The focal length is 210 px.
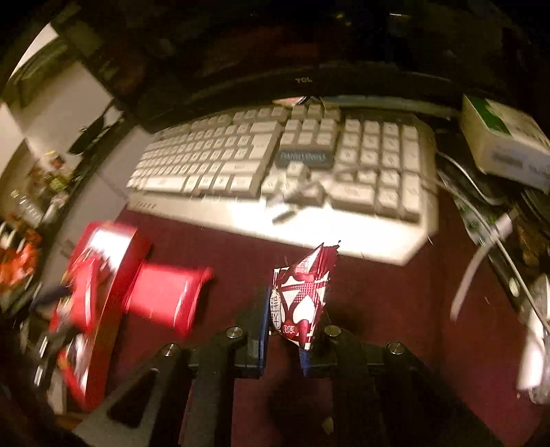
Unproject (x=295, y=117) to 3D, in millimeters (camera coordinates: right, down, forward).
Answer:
(16, -129, 202)

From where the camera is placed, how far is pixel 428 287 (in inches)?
4.68

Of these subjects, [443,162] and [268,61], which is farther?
[268,61]

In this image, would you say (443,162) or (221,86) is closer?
(443,162)

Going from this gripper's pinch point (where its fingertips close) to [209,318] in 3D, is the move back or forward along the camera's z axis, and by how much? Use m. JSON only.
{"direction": "forward", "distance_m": 0.030}

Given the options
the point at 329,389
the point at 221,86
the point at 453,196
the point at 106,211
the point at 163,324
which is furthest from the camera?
the point at 106,211

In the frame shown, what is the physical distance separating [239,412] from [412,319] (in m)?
0.138

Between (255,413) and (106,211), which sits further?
(106,211)

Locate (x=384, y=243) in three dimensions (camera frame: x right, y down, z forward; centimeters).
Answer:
(7.9, 0.5, 14.6)

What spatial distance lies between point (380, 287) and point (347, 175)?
9.0cm

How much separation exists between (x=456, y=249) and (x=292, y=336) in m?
0.139

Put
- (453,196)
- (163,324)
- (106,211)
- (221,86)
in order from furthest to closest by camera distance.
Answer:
(106,211) → (221,86) → (163,324) → (453,196)

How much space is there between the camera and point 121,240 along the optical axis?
0.830 feet

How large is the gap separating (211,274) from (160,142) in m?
0.272

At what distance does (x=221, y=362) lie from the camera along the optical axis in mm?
61

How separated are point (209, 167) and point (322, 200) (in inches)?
5.34

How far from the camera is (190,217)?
22.9 cm

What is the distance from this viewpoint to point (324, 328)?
0.084 meters

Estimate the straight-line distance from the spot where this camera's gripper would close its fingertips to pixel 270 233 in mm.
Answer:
68

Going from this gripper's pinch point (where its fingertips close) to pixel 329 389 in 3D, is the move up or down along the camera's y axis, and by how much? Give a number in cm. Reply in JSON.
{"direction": "down", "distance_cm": 6.2}

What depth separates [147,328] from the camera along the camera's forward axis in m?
0.171

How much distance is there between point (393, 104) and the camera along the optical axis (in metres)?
0.169

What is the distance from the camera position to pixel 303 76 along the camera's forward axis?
184 mm

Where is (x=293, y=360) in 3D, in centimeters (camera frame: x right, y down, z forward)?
(0.9, 8.3, 12.5)

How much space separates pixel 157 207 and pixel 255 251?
0.183 m

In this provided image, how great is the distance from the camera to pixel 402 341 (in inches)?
4.29

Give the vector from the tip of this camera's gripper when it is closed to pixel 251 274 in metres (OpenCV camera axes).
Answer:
(-0.024, -0.006, 0.040)
